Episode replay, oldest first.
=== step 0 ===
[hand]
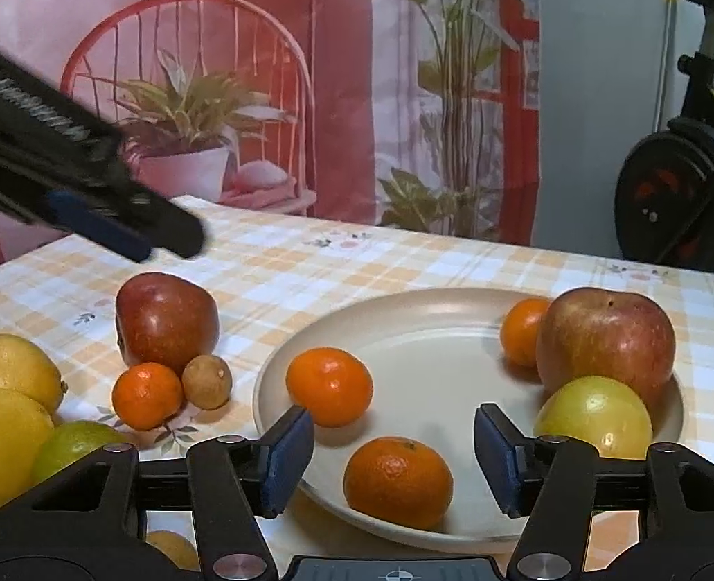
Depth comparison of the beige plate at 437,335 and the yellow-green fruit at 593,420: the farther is the beige plate.
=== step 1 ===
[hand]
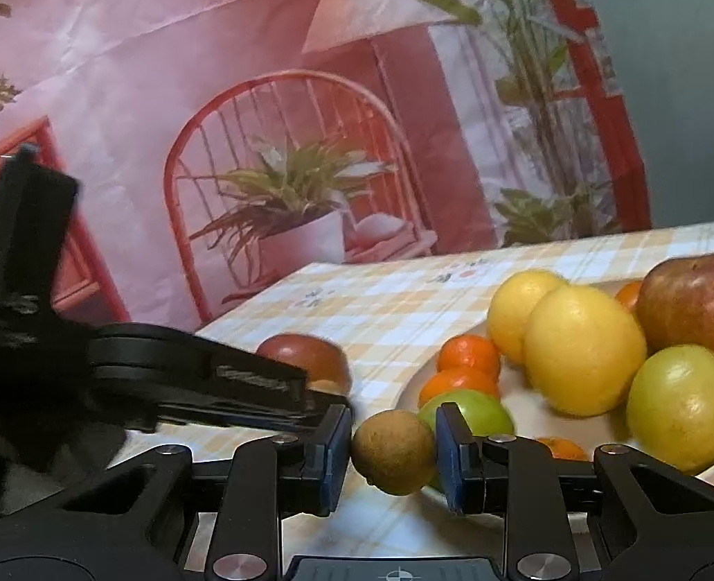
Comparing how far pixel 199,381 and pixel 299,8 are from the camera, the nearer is pixel 199,381.
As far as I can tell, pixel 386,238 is 34 in from the camera.
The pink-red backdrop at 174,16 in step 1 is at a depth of 28 in.
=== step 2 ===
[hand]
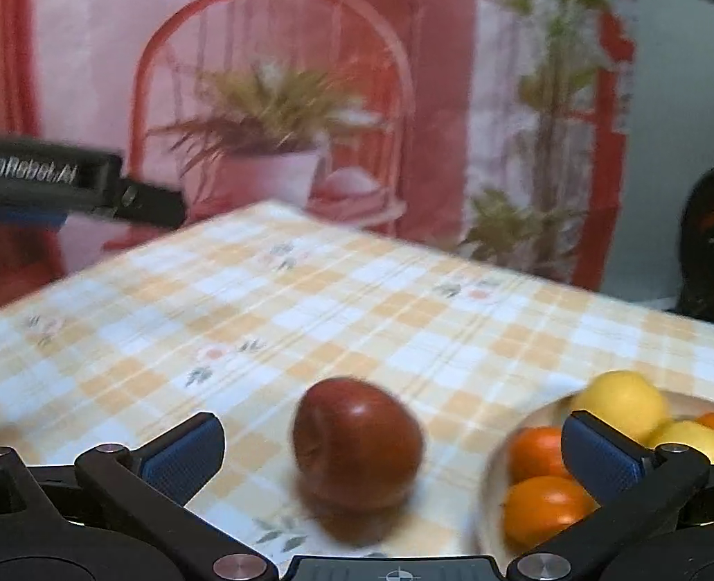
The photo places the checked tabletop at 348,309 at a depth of 17 in.
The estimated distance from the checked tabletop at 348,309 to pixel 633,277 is 52 in.
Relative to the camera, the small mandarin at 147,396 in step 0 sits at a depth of 9 in.
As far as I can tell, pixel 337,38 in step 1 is 31 in from the camera.
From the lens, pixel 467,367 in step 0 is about 11 in away.
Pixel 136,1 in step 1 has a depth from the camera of 27 in.
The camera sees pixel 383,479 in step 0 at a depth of 6 in.
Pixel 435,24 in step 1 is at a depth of 32 in.
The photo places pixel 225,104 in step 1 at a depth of 30 in.
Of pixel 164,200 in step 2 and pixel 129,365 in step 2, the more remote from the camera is pixel 129,365 in step 2.
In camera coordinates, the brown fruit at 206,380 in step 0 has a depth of 10 in.
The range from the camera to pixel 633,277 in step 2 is 56 in.
